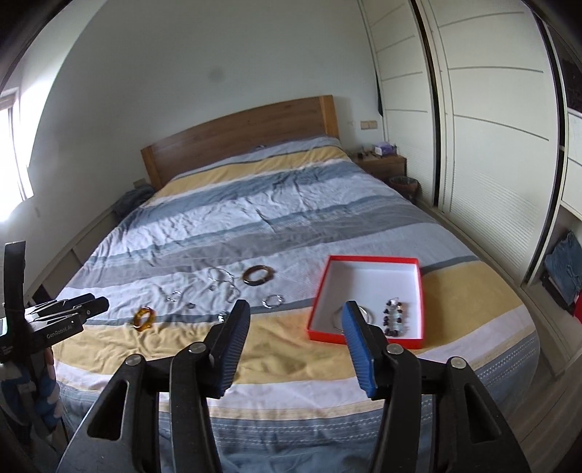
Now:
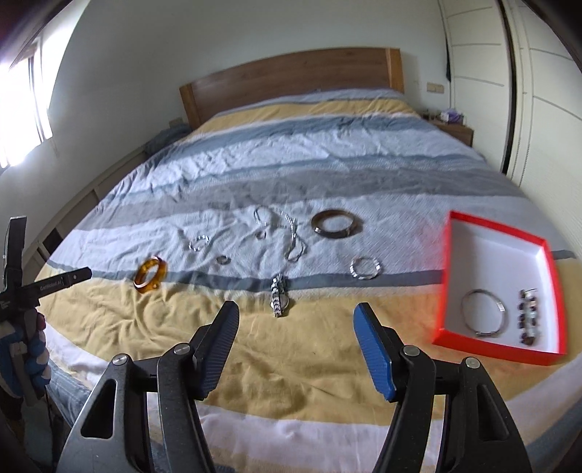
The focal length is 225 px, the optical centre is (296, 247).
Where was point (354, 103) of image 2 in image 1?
[291, 157]
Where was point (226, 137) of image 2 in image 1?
[184, 201]
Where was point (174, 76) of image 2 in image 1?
[135, 139]
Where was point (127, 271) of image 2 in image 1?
[126, 318]
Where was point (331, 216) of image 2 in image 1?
[254, 270]
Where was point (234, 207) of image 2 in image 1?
[194, 269]
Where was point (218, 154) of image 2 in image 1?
[179, 220]
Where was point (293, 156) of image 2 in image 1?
[235, 222]
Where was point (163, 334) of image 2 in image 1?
[159, 352]
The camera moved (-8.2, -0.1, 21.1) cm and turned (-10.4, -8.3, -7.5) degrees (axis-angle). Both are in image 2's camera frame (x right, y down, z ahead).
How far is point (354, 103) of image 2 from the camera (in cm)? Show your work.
In image 1: (291, 157)
Lens distortion: too large to triangulate
Depth by eye ≈ 115.5 cm
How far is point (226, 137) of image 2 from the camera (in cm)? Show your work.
In image 1: (184, 201)
Lens distortion: too large to triangulate
Depth by eye ≈ 108.8 cm
